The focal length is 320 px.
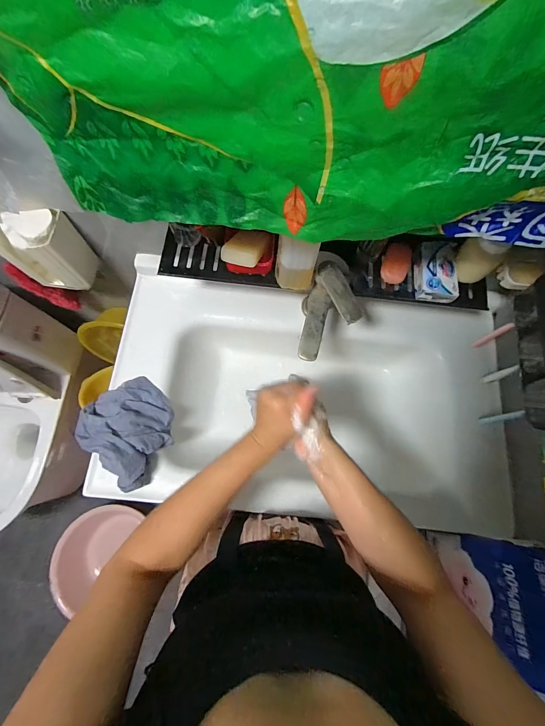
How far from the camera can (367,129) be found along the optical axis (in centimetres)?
24.4

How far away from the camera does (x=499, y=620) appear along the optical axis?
0.49 meters

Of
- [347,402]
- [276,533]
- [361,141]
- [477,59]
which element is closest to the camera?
[477,59]

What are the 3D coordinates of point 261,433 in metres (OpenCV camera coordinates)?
(-0.015, 0.092, 0.412)

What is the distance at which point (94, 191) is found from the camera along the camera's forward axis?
33.7 cm

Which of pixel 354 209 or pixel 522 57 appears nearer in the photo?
pixel 522 57

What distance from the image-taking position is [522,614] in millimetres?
467

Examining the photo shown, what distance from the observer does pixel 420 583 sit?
0.33 meters

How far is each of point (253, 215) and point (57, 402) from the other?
3.208ft

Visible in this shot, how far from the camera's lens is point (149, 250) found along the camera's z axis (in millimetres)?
684

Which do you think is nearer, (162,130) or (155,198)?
(162,130)

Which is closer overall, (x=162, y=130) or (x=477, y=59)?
(x=477, y=59)

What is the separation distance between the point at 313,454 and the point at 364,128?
34.5 centimetres

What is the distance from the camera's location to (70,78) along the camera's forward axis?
0.773ft

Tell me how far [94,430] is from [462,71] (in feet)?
2.15

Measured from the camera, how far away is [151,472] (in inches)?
23.58

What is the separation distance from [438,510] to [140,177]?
29.23 inches

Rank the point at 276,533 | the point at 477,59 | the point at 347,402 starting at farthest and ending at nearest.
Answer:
the point at 347,402 > the point at 276,533 > the point at 477,59

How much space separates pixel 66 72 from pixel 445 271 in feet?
1.77

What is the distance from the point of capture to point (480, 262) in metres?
0.53

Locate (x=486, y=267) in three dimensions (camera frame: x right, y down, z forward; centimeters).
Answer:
(36.2, -16.1, 53.2)

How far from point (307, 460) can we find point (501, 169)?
0.36 meters

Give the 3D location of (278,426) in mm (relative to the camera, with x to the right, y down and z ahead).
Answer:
(8, 80, 401)
